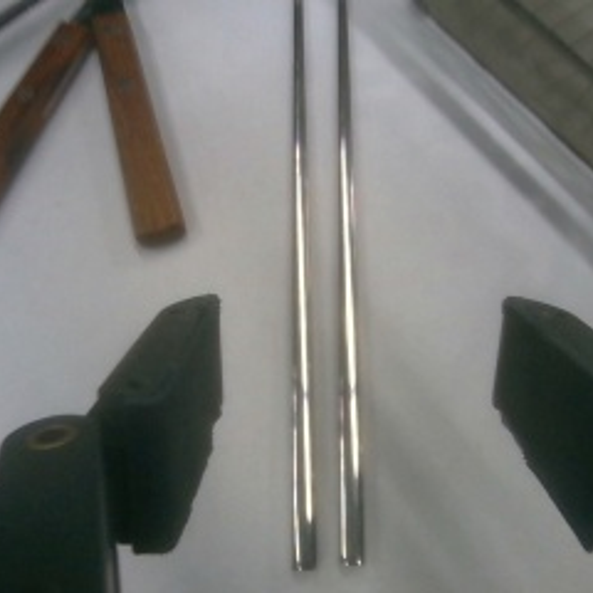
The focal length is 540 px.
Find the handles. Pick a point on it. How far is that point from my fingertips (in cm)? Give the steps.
Where the fingertips would meet: pixel (352, 338), depth ≈ 11.2 cm
Handles: pixel (122, 134), depth ≈ 18.3 cm
Ahead = object depth - fingertip depth = 18.3 - 11.2 = 7.1 cm
Right of the fingertips ≈ -7.3 cm
Down from the fingertips ≈ -6.4 cm
Total distance = sqrt(ahead^2 + right^2 + down^2) = sqrt(7.1^2 + (-7.3)^2 + (-6.4)^2) = 12.0 cm
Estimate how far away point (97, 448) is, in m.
0.065
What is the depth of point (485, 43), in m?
0.188
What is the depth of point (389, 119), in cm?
19.3
